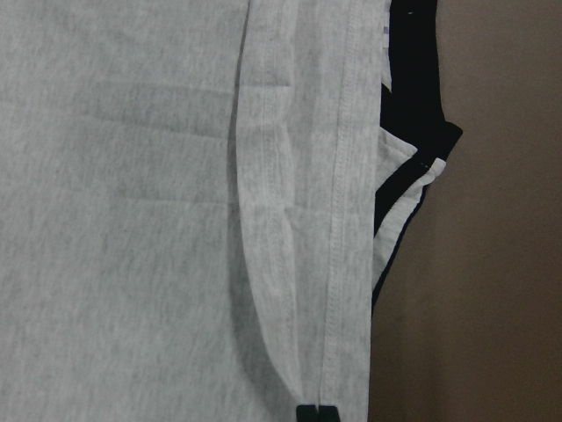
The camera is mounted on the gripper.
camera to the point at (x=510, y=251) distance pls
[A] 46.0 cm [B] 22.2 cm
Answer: B
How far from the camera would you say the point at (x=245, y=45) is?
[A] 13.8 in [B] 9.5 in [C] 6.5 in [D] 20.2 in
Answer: B
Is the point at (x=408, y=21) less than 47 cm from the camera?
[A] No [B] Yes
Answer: B
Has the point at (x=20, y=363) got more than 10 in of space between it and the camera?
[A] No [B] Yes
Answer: A
